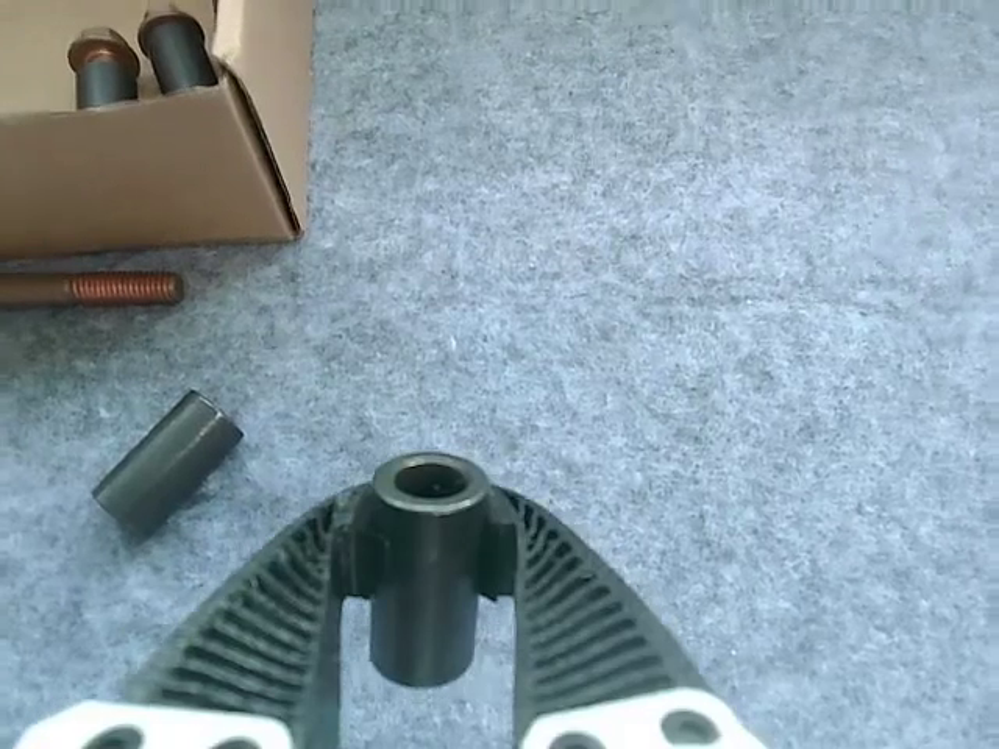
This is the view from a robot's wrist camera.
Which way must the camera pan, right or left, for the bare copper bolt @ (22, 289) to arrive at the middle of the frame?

Left.

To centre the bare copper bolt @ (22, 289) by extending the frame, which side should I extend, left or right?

Left.

